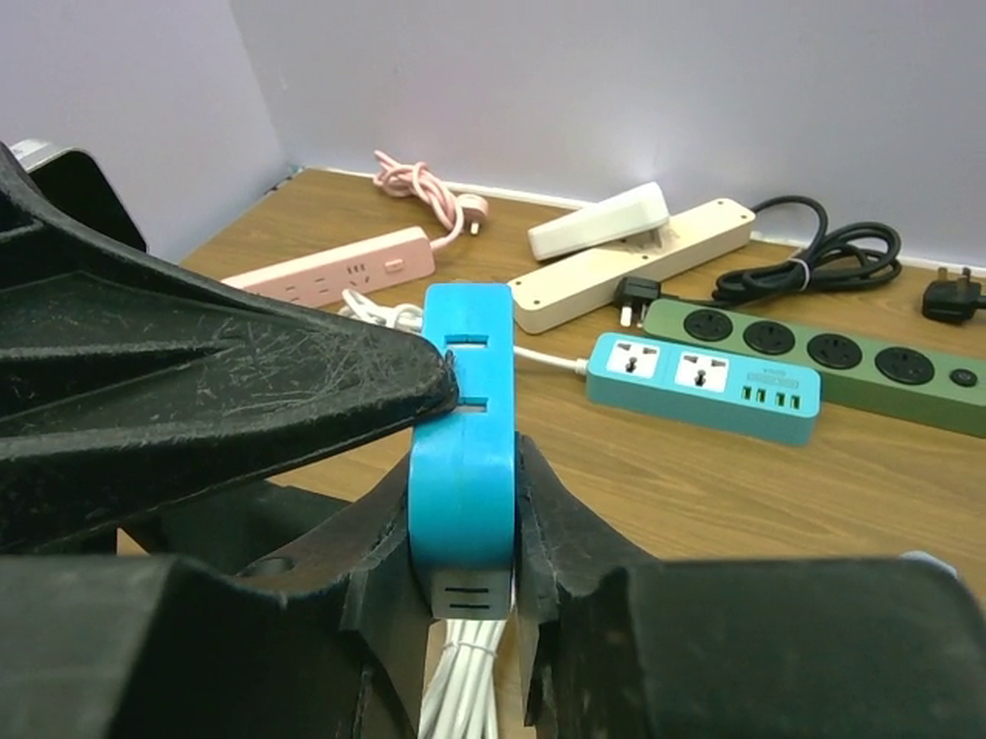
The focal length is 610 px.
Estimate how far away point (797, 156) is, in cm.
55.0
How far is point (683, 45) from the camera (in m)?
0.53
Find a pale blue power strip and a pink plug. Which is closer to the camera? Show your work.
Pale blue power strip: at (751, 396), depth ≈ 41.6 cm
Pink plug: at (473, 207), depth ≈ 63.5 cm
Compare the depths: 41.6 < 63.5
Closer to the camera: pale blue power strip
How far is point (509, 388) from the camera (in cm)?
10.3
